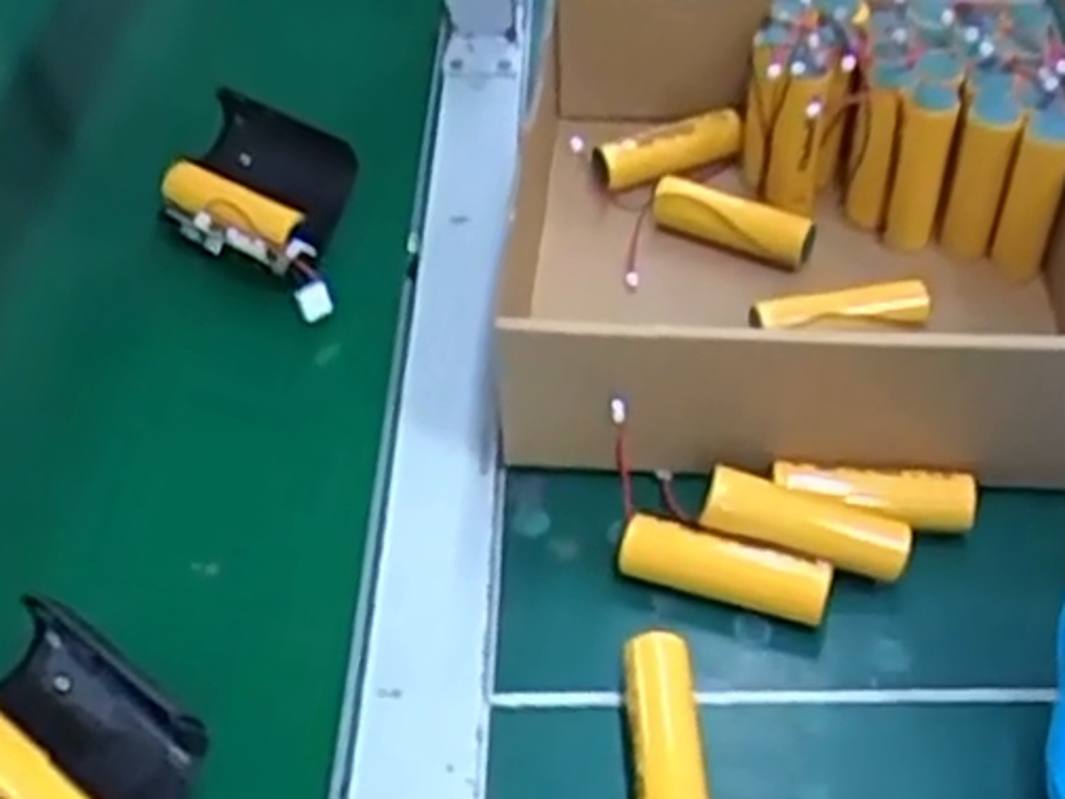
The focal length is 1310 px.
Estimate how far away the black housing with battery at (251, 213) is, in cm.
57.4
